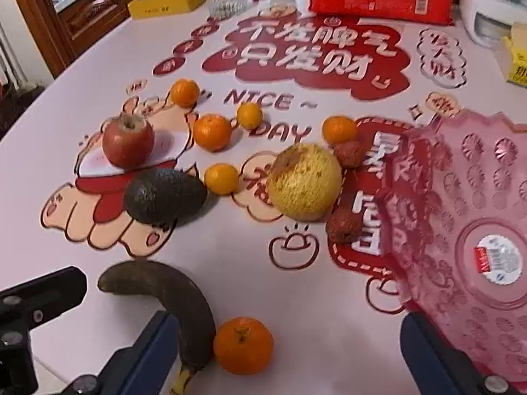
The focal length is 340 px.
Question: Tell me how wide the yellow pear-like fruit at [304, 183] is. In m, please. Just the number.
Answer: 0.064

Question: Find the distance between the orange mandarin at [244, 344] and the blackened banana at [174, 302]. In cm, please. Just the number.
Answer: 6.8

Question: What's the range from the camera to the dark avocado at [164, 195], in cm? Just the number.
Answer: 29.0

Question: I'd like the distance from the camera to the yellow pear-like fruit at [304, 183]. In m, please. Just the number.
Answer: 0.272

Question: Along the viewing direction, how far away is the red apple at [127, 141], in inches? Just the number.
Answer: 13.0

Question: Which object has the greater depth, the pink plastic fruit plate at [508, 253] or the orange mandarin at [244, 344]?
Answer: pink plastic fruit plate

